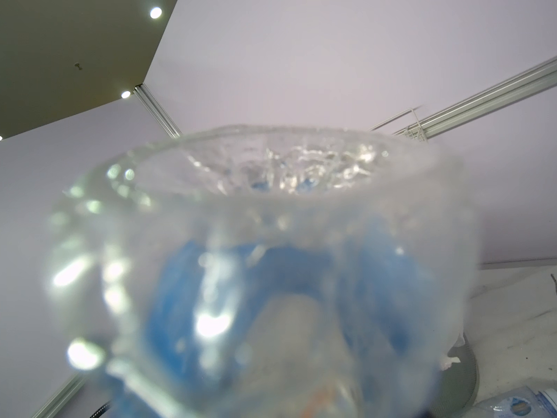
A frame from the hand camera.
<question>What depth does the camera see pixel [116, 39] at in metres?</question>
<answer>2.089</answer>
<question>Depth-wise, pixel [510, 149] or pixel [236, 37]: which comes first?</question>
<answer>pixel [510, 149]</answer>
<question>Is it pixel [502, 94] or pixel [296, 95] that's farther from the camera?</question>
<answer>pixel [296, 95]</answer>
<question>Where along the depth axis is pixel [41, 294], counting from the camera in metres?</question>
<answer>0.615</answer>
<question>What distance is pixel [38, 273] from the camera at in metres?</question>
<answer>0.620</answer>
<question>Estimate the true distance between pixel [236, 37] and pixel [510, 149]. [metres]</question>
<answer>0.648</answer>
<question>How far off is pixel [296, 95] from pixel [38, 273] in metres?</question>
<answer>0.762</answer>
